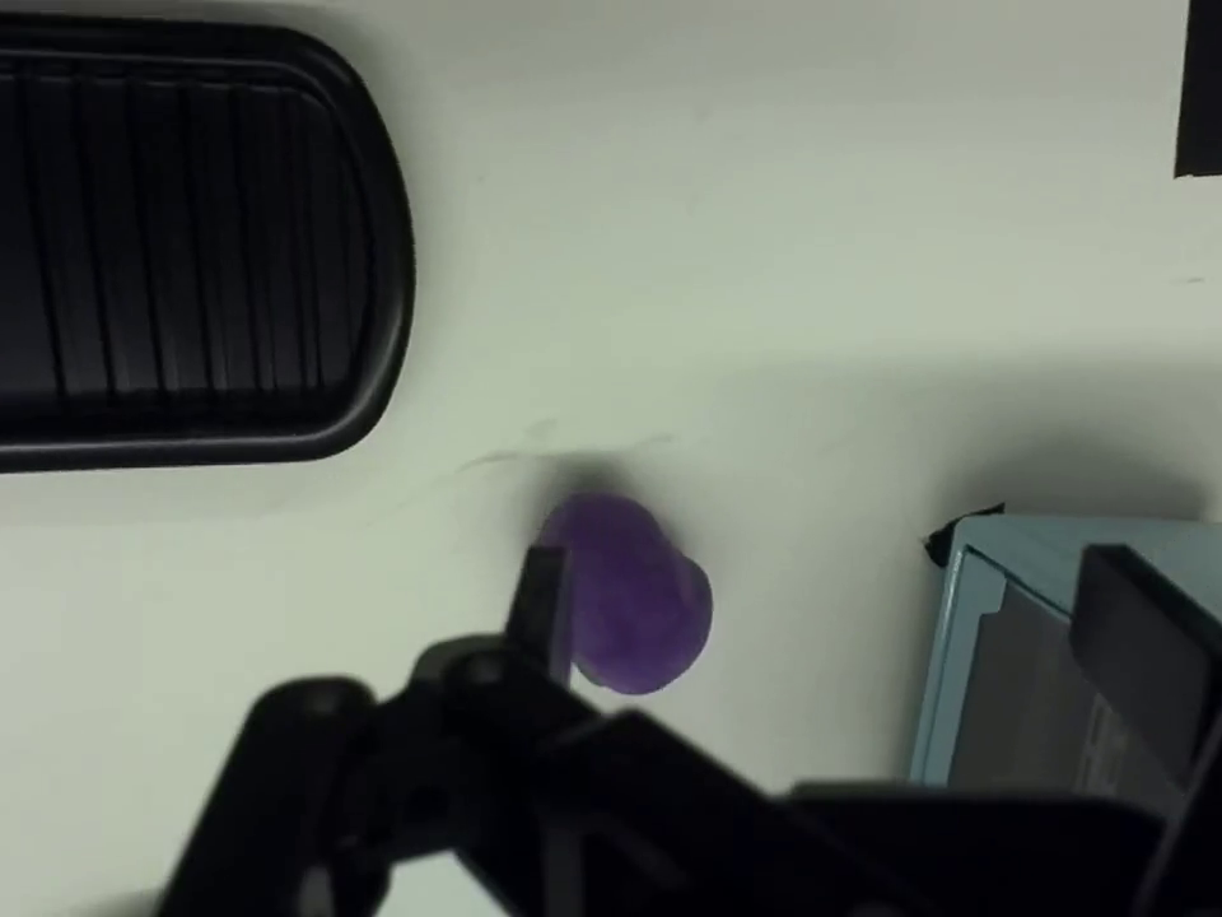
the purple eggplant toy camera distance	36.2 cm
